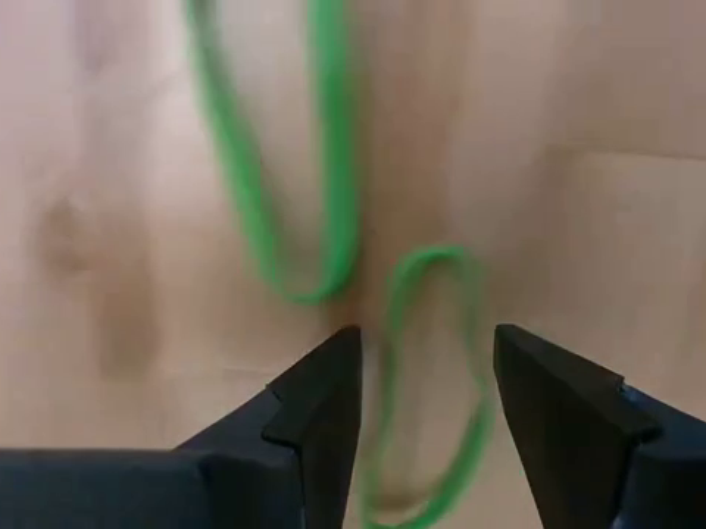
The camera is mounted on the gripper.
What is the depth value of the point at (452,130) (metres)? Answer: about 0.099 meters
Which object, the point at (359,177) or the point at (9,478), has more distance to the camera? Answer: the point at (359,177)
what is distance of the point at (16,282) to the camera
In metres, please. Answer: about 0.098 meters
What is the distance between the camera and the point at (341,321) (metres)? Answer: about 0.108 meters
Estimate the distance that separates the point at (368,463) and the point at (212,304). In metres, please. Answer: about 0.057 meters
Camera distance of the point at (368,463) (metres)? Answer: about 0.120 meters
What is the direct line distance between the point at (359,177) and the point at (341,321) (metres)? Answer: about 0.032 meters
